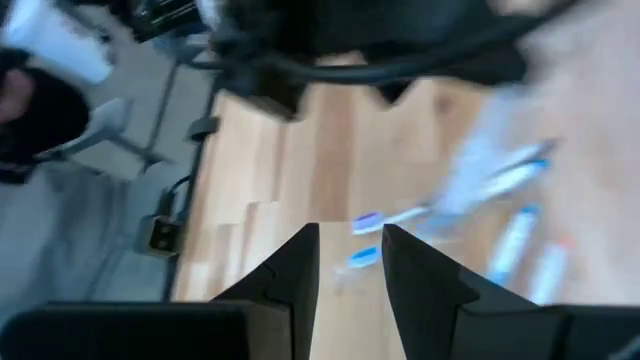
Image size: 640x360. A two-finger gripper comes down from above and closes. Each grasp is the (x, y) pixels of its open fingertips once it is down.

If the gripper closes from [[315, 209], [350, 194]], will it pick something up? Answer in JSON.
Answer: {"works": false, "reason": "misses"}

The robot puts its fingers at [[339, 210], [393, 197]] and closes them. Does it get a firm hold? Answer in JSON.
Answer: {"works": false, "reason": "misses"}

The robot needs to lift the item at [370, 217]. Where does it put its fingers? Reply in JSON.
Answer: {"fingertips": [[363, 210], [376, 243]]}

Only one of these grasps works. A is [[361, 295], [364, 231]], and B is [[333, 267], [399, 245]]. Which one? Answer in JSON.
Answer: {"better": "B", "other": "blocked"}

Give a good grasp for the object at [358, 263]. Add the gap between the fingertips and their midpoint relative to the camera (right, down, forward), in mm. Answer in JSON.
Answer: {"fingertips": [[356, 244], [378, 275]], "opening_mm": 36, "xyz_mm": [44, 73, 302]}

